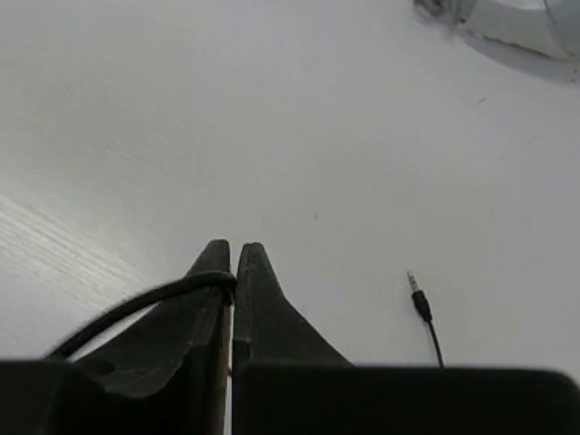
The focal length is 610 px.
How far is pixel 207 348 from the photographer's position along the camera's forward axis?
0.084m

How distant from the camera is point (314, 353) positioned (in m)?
0.083

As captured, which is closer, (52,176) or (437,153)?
(52,176)

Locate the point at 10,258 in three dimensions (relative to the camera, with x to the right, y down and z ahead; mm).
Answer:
(-167, 25, 358)

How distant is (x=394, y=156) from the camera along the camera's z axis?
42.8 centimetres

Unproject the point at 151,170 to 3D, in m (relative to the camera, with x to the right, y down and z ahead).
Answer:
(-0.089, -0.031, 0.389)

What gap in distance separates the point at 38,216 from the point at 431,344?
0.259m

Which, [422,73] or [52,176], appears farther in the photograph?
[422,73]

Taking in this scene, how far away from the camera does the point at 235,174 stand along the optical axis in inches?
15.78

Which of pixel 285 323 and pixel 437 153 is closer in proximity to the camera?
pixel 285 323

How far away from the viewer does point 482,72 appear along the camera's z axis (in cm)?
46.3

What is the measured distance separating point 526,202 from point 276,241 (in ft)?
0.605

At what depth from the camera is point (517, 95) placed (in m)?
0.464

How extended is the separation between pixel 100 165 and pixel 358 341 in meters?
0.197

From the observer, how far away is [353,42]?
446mm

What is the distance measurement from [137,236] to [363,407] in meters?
0.358

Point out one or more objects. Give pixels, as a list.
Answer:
- thin black cable (129, 311)

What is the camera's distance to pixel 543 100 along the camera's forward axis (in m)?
0.467
